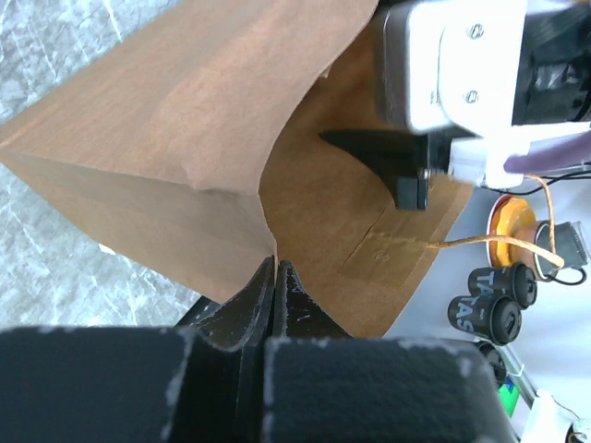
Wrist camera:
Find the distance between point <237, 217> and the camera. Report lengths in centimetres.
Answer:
13.1 centimetres
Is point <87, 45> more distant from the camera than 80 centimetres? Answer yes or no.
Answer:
no
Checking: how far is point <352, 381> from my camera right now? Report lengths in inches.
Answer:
1.2 inches
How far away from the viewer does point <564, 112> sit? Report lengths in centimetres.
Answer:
17.8 centimetres
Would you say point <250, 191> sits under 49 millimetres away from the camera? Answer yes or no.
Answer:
no
